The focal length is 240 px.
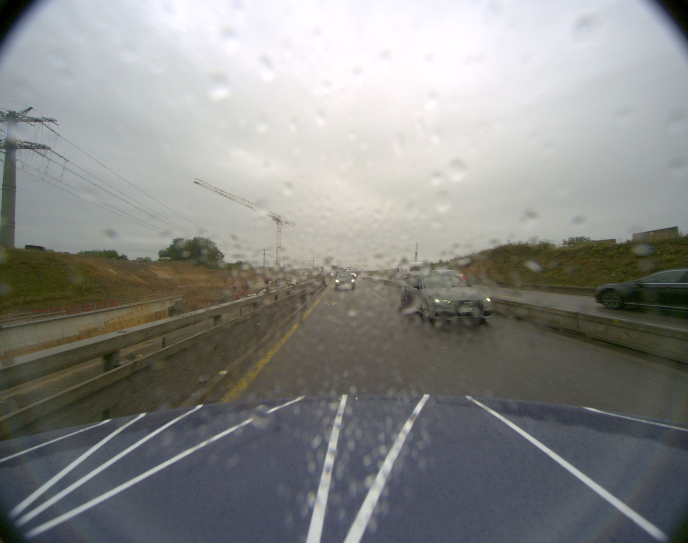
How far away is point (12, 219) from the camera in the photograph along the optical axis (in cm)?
7932

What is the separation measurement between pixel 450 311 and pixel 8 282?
5605cm

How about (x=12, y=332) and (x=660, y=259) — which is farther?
(x=12, y=332)

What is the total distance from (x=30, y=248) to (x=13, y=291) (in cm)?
2079

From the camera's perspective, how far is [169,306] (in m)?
52.1

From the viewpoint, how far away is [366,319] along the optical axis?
829cm

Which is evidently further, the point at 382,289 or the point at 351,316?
the point at 382,289

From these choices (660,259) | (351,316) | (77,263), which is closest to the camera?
(351,316)

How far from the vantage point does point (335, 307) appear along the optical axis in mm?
11193

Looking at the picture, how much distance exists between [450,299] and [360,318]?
305 cm

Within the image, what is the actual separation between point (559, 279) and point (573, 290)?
704cm

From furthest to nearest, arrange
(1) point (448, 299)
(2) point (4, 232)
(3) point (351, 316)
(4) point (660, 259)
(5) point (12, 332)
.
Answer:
1. (2) point (4, 232)
2. (5) point (12, 332)
3. (4) point (660, 259)
4. (3) point (351, 316)
5. (1) point (448, 299)

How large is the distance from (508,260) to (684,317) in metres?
23.9

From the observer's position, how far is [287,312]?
9.65 metres

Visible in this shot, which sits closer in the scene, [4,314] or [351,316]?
[351,316]

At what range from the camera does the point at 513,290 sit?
16977mm

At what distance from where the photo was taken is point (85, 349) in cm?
3349

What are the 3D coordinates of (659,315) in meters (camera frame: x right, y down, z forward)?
(9.13, 1.19, 7.02)

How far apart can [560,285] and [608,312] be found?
10165 millimetres

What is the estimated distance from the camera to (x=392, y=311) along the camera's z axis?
386 inches

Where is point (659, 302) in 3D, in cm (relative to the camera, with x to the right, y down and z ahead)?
(909, 81, 699)

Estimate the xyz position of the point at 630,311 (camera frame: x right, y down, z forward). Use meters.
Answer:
(9.94, 1.31, 8.41)

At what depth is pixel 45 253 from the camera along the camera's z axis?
4329cm
